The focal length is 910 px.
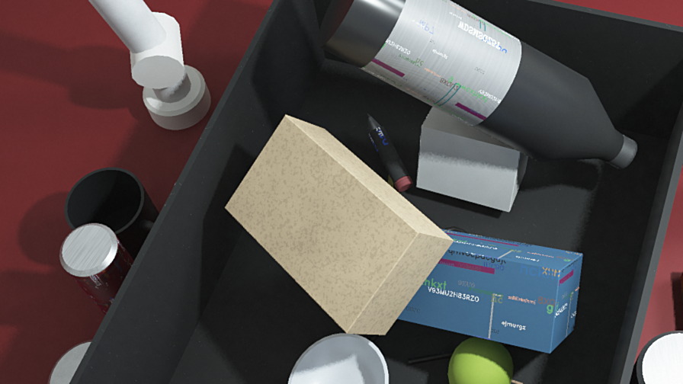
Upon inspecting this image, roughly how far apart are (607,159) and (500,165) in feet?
0.323

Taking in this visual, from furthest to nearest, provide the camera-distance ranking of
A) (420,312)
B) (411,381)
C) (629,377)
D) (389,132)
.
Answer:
1. (389,132)
2. (411,381)
3. (420,312)
4. (629,377)

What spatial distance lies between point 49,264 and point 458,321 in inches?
17.66

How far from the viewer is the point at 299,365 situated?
2.711ft

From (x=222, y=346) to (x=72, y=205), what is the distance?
0.207 meters

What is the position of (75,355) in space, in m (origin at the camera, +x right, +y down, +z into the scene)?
(-0.254, 0.156, 0.868)

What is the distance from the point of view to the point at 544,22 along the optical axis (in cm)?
86.6

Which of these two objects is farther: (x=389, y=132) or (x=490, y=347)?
(x=389, y=132)

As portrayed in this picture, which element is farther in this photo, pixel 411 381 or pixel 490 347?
pixel 411 381

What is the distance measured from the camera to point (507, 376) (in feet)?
2.611

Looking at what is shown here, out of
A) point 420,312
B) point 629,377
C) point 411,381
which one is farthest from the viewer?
point 411,381

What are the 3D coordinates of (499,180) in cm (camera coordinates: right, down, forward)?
(15.3, -1.1, 88.3)

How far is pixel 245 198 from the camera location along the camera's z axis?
31.76 inches

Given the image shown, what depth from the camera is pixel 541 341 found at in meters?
0.746

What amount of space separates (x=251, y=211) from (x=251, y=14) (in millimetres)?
384

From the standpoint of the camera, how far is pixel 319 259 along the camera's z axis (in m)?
0.754

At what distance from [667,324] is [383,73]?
0.359m

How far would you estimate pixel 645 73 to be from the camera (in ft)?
2.869

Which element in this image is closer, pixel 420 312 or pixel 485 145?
pixel 420 312

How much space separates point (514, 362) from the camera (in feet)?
2.786

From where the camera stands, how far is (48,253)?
0.969 m

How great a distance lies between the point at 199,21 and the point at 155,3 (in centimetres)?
6.9

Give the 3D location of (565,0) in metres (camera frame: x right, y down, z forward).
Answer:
(0.261, -0.223, 1.060)
